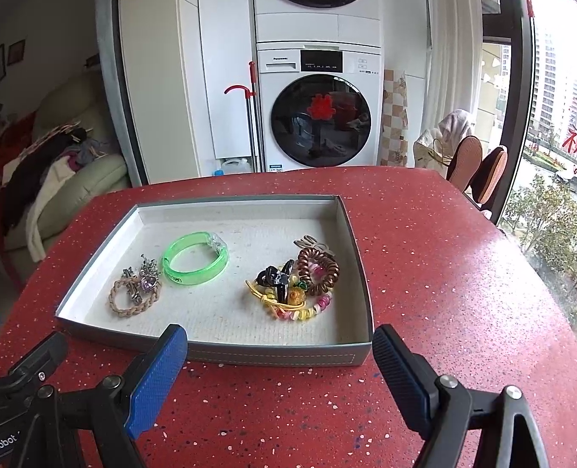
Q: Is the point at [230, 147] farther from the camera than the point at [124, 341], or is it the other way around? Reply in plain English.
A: I think the point at [230, 147].
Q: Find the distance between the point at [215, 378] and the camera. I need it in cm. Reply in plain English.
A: The camera is 17.1 cm from the point at [215, 378].
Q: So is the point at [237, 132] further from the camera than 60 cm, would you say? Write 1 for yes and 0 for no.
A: 1
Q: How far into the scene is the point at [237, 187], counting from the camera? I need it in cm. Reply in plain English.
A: 43.7 cm.
